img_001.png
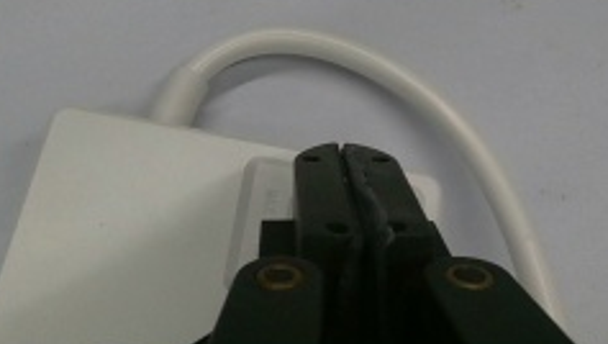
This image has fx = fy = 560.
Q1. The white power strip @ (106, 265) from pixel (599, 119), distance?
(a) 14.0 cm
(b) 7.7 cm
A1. a

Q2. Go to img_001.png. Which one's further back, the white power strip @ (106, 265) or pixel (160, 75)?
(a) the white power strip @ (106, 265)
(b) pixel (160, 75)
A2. b

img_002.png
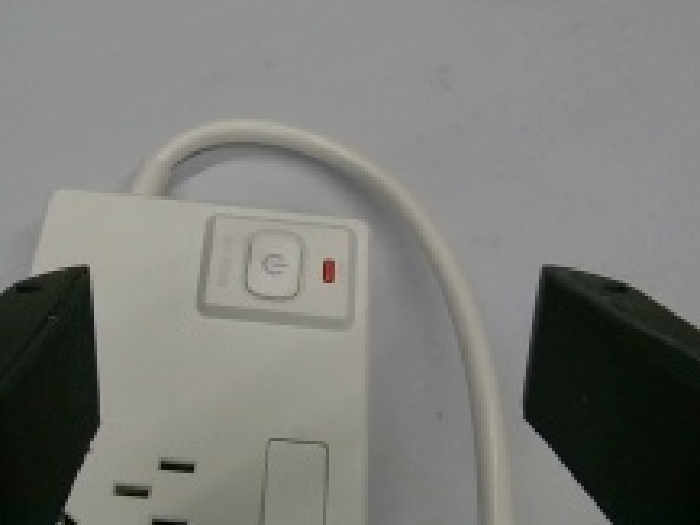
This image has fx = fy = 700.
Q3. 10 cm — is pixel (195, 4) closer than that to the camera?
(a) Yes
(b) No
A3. b

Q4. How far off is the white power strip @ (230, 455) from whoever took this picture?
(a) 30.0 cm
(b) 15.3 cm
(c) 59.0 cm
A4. b

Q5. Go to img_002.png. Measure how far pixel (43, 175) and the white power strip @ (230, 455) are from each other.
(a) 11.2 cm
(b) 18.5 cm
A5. a

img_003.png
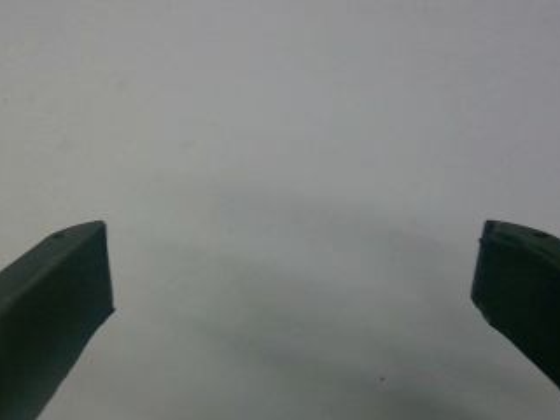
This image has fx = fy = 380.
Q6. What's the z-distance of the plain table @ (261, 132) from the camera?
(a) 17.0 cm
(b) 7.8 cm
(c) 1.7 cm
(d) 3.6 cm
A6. a

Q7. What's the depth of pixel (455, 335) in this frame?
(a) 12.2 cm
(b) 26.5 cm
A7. a

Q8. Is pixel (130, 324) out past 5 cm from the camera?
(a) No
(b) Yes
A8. b

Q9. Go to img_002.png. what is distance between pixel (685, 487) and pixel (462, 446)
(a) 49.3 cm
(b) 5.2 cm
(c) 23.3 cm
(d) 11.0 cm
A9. d

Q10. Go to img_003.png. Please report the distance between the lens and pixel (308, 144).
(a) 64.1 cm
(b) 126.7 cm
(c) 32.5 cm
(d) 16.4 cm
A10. d

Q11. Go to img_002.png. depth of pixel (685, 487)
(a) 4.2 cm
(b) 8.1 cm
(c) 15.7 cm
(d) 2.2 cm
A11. b

